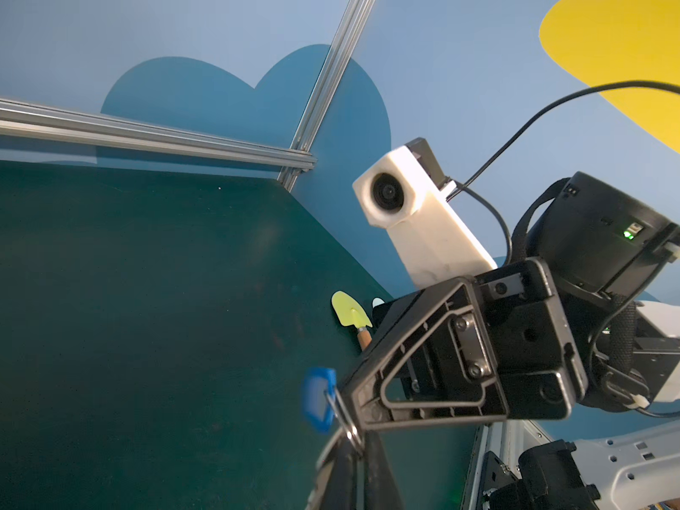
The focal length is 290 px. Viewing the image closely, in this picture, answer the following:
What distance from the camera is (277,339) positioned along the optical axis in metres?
0.408

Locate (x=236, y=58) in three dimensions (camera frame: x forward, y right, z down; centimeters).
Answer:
(54.3, -17.7, -31.8)

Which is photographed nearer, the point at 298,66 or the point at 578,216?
the point at 578,216

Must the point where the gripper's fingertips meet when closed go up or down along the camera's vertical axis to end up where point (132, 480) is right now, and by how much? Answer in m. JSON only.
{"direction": "down", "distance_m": 0.115}

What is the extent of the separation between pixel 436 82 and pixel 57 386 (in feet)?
2.315

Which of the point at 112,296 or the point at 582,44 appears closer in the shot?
the point at 112,296

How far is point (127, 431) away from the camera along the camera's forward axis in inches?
10.10

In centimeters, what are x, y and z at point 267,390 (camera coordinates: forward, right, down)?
(34.5, -8.8, 15.6)

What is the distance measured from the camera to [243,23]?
52.0cm

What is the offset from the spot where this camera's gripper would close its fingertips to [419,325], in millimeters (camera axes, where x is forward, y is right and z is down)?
(36, 30, -29)

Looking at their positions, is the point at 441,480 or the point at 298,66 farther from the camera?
the point at 298,66

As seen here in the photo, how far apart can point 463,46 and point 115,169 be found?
0.647 metres

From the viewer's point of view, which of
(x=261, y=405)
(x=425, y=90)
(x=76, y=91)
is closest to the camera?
(x=261, y=405)

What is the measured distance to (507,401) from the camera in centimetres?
12.9

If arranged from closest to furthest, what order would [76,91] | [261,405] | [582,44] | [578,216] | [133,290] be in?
[578,216] < [261,405] < [133,290] < [76,91] < [582,44]

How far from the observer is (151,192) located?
0.501m

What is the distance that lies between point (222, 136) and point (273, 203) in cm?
16.3

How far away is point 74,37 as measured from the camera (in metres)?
0.391

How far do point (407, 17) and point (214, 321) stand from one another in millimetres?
649

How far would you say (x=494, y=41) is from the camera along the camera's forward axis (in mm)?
537

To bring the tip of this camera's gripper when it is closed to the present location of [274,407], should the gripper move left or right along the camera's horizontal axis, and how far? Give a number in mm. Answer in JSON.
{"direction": "left", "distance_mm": 83}

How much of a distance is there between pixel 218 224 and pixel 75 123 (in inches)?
7.97

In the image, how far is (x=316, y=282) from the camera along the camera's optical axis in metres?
0.546

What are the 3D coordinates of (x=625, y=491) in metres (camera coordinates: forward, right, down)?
(0.257, 0.298, 0.228)

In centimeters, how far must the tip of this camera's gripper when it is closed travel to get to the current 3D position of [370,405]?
1.7

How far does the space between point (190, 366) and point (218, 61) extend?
18.28 inches

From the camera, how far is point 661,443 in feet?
0.855
